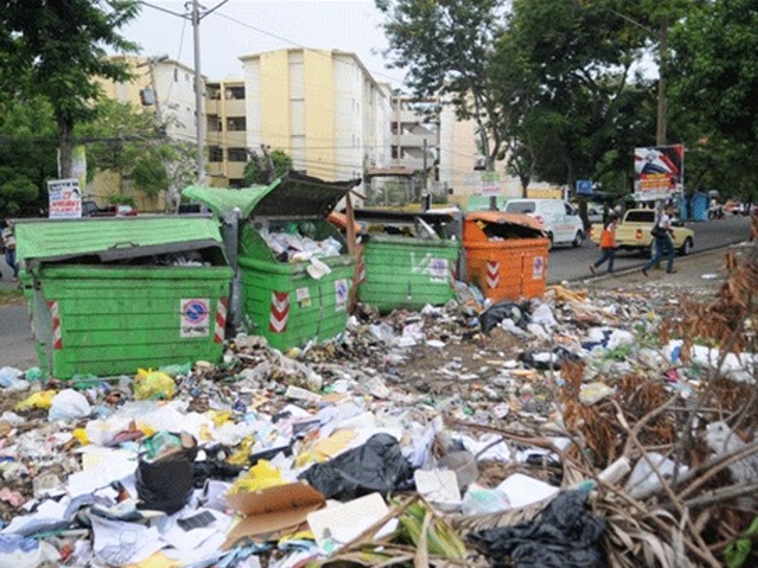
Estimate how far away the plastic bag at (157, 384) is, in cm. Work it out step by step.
Edges: (133, 385), (176, 385)
Physical span ≈ 31.5 cm
Span in pixels = 176 − 133 = 43 px
Focal length ≈ 750 px
Depth = focal length × physical span / span in pixels = 750 × 31.5 / 43 = 549.4 cm
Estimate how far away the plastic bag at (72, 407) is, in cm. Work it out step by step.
Edges: (48, 409), (91, 409)
Physical span ≈ 29.6 cm
Span in pixels = 91 − 48 = 43 px
Depth = focal length × physical span / span in pixels = 750 × 29.6 / 43 = 516.3 cm
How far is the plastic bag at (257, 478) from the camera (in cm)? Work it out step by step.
Edges: (229, 489), (282, 473)
Physical span ≈ 29.6 cm
Span in pixels = √((282 − 229)² + (489 − 473)²) = 55 px
Depth = focal length × physical span / span in pixels = 750 × 29.6 / 55 = 403.6 cm
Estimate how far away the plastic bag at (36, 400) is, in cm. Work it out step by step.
Edges: (15, 409), (57, 391)
Physical span ≈ 32.5 cm
Span in pixels = √((57 − 15)² + (409 − 391)²) = 46 px
Depth = focal length × physical span / span in pixels = 750 × 32.5 / 46 = 529.9 cm
